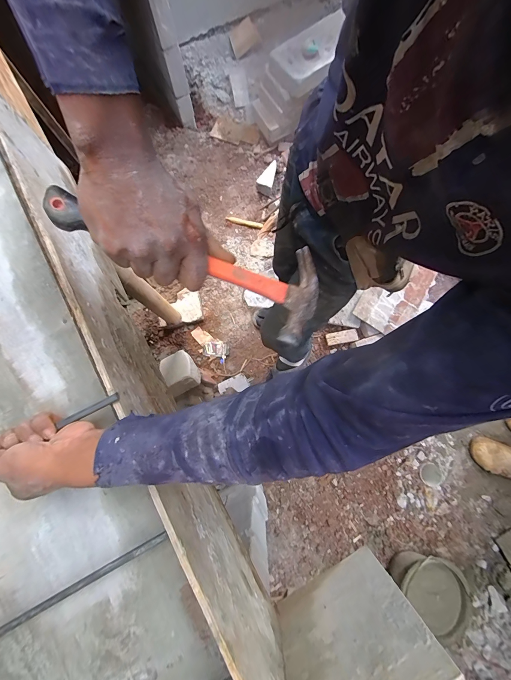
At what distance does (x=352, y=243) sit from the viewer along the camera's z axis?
50.3 centimetres

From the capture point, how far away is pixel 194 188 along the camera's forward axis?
1422 millimetres

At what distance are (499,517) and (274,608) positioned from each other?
1.090 meters

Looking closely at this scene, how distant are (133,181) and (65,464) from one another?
0.269m

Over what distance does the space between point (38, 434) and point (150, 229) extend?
26.4cm

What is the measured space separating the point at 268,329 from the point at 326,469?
0.602 meters

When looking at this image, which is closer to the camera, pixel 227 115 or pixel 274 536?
pixel 274 536

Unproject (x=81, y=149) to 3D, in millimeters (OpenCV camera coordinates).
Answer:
(-131, -145, 214)

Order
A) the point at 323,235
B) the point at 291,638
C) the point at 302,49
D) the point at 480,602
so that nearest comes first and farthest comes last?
1. the point at 291,638
2. the point at 323,235
3. the point at 480,602
4. the point at 302,49

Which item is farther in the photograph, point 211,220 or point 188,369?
point 211,220

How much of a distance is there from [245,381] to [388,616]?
88.9cm

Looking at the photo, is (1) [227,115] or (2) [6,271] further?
(1) [227,115]

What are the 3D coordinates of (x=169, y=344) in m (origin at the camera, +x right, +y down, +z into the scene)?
(-0.402, 0.020, 1.314)

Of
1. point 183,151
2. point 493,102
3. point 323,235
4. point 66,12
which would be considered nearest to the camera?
point 493,102

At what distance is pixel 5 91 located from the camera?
54.4cm

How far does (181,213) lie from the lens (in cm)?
24.4

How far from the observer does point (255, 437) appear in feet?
0.806

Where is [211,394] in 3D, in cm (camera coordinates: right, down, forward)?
(-19.1, 23.4, 121.4)

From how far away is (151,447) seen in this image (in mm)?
272

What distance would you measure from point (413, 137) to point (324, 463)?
0.894ft

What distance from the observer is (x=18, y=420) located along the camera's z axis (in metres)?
0.366

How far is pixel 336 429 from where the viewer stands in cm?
22.6

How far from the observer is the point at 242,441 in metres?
0.249
